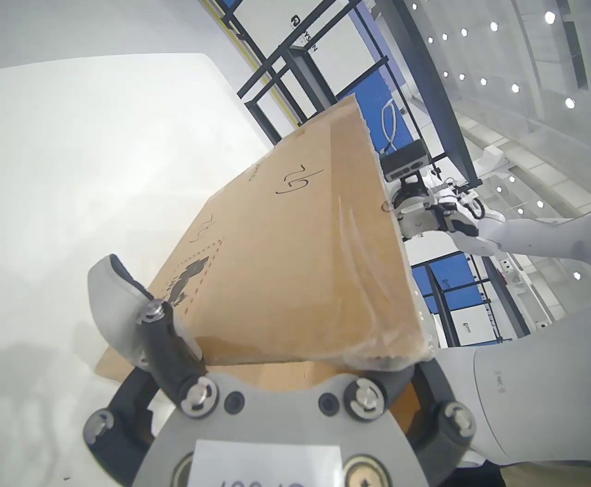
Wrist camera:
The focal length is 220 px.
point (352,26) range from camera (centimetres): 211.8
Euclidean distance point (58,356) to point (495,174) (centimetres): 621.8
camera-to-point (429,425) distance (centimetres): 6.5
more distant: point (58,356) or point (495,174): point (495,174)
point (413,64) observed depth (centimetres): 72.6
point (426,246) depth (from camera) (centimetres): 341.0
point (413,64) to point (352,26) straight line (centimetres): 215.6
